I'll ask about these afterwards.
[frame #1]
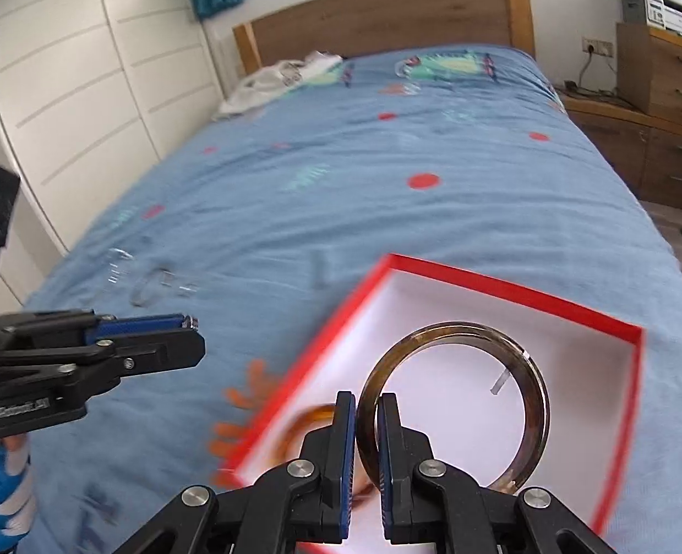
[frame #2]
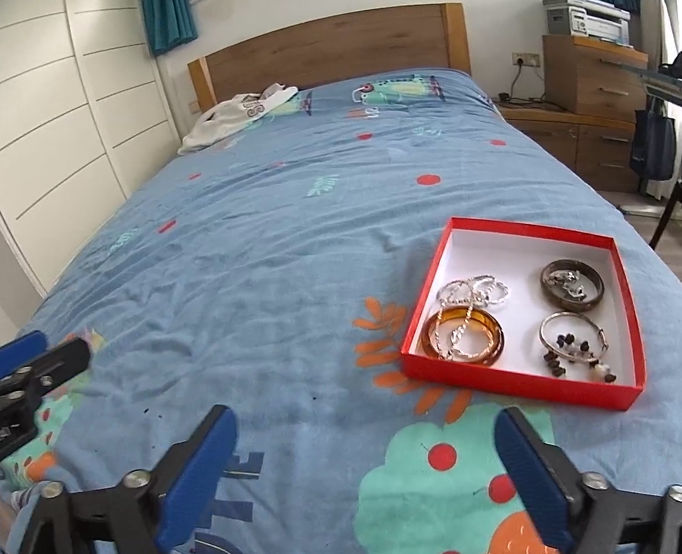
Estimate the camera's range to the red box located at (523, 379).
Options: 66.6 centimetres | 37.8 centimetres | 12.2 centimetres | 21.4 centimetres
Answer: 21.4 centimetres
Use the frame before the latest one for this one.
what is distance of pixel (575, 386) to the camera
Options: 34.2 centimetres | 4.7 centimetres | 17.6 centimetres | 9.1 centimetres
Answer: 17.6 centimetres
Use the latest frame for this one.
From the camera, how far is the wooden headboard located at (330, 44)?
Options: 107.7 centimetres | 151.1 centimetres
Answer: 151.1 centimetres
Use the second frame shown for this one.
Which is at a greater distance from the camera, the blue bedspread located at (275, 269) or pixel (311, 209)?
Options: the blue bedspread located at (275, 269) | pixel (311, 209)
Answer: pixel (311, 209)
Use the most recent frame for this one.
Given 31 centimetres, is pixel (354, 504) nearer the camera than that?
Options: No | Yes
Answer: Yes
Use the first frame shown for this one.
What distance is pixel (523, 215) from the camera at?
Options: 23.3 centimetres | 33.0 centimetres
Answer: 33.0 centimetres
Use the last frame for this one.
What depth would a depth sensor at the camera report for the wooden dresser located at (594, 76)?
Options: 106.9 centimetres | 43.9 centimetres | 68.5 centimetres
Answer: 106.9 centimetres
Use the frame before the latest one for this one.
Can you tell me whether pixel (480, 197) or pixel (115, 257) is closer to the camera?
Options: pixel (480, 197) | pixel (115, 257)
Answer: pixel (480, 197)
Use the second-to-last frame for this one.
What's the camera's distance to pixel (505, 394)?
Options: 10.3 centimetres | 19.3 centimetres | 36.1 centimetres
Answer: 19.3 centimetres
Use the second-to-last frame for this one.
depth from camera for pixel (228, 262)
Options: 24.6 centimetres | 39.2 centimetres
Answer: 39.2 centimetres
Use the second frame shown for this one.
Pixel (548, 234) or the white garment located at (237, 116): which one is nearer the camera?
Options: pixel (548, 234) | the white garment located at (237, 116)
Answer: pixel (548, 234)
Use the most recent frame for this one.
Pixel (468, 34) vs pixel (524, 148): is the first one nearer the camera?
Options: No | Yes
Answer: No
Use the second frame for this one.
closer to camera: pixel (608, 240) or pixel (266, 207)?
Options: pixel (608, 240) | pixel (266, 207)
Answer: pixel (608, 240)
